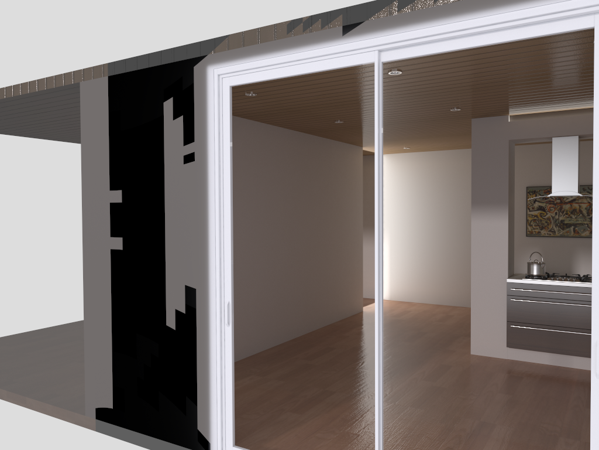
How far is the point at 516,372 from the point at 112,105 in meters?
4.57

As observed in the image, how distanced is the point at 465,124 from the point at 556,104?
1.28 m

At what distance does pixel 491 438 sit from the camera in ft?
12.4

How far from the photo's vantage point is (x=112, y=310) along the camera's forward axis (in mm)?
4026

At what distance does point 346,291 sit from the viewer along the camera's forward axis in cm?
806

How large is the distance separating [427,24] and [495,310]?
4045 millimetres

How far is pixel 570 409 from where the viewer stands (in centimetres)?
432

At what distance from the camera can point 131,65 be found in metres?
3.84

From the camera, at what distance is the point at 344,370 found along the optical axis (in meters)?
5.42

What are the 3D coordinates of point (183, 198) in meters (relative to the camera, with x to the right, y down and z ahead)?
(-0.81, -0.18, 3.60)

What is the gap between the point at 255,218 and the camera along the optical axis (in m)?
6.03

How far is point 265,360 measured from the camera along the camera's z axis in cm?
580

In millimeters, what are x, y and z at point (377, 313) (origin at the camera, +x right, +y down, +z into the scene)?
(435, 491, 2892)

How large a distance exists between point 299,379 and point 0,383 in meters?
2.91

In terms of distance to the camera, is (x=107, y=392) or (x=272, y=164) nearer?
(x=107, y=392)

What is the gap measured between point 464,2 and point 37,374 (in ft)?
17.0

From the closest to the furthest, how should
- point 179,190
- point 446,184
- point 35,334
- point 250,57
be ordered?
1. point 250,57
2. point 179,190
3. point 35,334
4. point 446,184

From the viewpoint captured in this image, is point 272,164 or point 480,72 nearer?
point 480,72

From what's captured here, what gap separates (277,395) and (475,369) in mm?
2166

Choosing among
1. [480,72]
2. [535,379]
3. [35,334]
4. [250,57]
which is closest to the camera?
[250,57]

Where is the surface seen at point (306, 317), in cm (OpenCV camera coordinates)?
(9, 125, 702)

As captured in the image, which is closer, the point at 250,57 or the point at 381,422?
the point at 381,422

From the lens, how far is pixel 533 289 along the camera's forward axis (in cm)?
555
